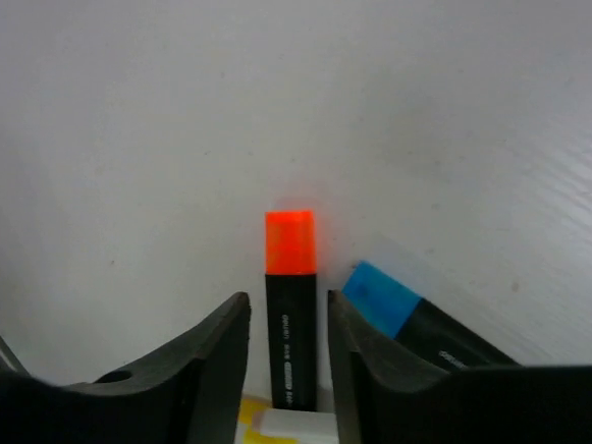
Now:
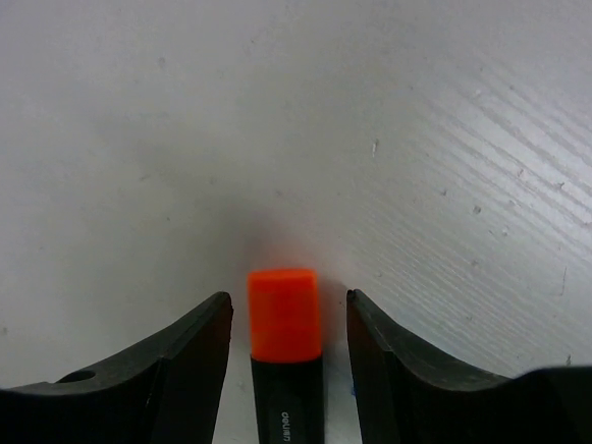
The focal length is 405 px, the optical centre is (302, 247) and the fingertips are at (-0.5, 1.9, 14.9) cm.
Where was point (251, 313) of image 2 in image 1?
[266, 240]
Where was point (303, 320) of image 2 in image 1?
[304, 245]
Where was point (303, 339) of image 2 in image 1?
[302, 259]
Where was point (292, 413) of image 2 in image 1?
[292, 317]
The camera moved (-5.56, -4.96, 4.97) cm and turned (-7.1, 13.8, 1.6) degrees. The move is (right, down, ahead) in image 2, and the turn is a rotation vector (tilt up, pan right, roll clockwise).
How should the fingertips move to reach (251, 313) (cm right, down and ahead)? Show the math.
In image 1: (266, 240)
Lens distortion: small
Corrected for the turn = (266, 240) rotated by (7.1, -13.8, -1.6) degrees = (162, 190)
Parallax in y = 190 - 313 = -123 px
Pixels from centre = 190 - 247 = -57 px
Depth = (focal length * move down - pixels from centre * move ahead) / parallax = (405 * (-4.96) - (-57) * 4.97) / (-123) = (-2008.8 - (-283.29)) / (-123) = -1725.51 / (-123) = 14.0 cm
Right of the camera = (x - centre x) * depth / focal length = (251 - 302) * 14.0 / 405 = -1.8 cm
Down from the camera = (y - centre y) * depth / focal length = (313 - 247) * 14.0 / 405 = 2.3 cm
From the fingertips = (right, down, depth) - fingertips = (-1.8, 2.3, 14.0) - (-0.5, 1.9, 14.9) = (-1.3, 0.4, -0.9) cm
If I closed now, would that point be between the fingertips? yes
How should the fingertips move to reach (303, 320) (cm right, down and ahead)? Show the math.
In image 1: (304, 245)
Lens distortion: small
Corrected for the turn = (304, 245) rotated by (7.1, -13.8, -1.6) degrees = (203, 195)
Parallax in y = 195 - 320 = -125 px
Pixels from centre = 195 - 247 = -52 px
Depth = (focal length * move down - pixels from centre * move ahead) / parallax = (405 * (-4.96) - (-52) * 4.97) / (-125) = (-2008.8 - (-258.44)) / (-125) = -1750.36 / (-125) = 14.0 cm
Right of the camera = (x - centre x) * depth / focal length = (303 - 302) * 14.0 / 405 = 0.0 cm
Down from the camera = (y - centre y) * depth / focal length = (320 - 247) * 14.0 / 405 = 2.5 cm
From the fingertips = (right, down, depth) - fingertips = (0.0, 2.5, 14.0) - (-0.5, 1.9, 14.9) = (0.5, 0.6, -0.9) cm
If I closed now, would that point be between the fingertips? yes
